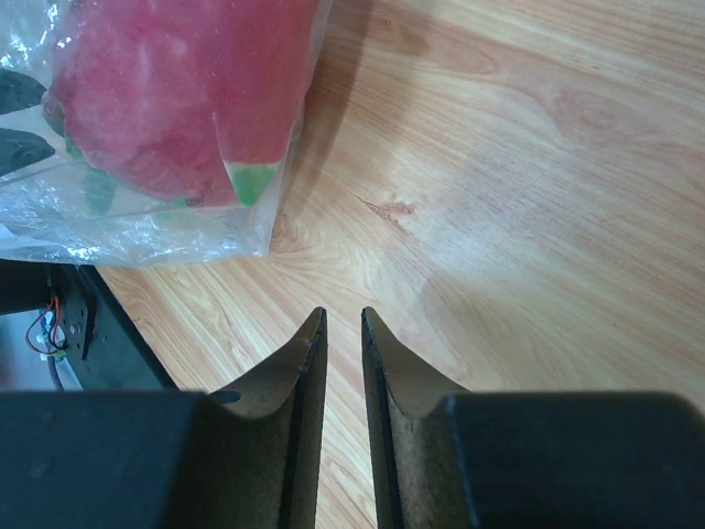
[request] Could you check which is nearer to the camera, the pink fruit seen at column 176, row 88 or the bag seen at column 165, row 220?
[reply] the pink fruit
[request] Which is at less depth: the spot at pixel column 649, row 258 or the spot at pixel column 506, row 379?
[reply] the spot at pixel column 649, row 258
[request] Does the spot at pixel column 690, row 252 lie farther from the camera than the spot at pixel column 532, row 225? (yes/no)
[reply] no
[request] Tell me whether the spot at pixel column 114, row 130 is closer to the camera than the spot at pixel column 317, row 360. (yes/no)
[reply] no
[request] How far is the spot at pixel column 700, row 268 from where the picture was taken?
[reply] around 4 in
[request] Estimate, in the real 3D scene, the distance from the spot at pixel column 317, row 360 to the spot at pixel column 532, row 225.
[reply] around 3 in
